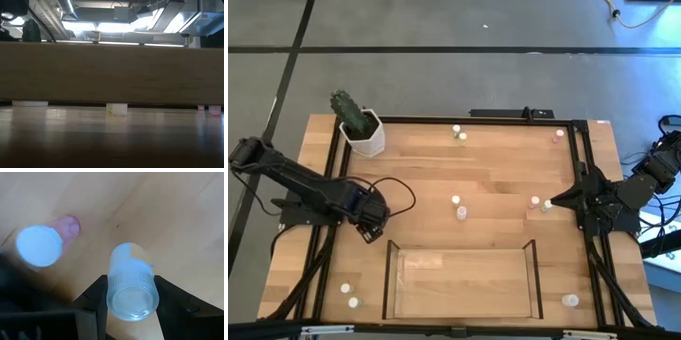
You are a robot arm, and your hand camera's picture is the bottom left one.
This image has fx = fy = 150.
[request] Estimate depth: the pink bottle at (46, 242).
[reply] 96 mm.
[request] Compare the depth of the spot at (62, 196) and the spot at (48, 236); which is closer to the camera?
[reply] The spot at (48, 236).
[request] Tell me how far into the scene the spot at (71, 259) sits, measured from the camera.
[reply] 174 mm.
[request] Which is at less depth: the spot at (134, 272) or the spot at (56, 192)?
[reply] The spot at (134, 272).
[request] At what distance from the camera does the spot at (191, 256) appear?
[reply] 160 mm.
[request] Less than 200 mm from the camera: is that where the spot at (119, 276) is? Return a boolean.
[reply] True
